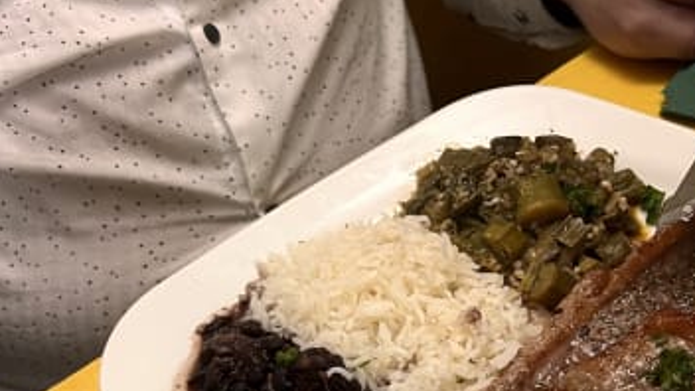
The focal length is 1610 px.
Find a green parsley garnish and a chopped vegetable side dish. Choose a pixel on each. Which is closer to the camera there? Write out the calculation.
Green parsley garnish: pixel (676, 378), depth: about 60.4 cm
Chopped vegetable side dish: pixel (536, 210), depth: about 72.2 cm
Depths: 60.4 < 72.2
Closer to the camera: green parsley garnish
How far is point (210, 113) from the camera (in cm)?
75.3
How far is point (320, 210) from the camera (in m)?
0.733
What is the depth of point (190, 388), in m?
0.657
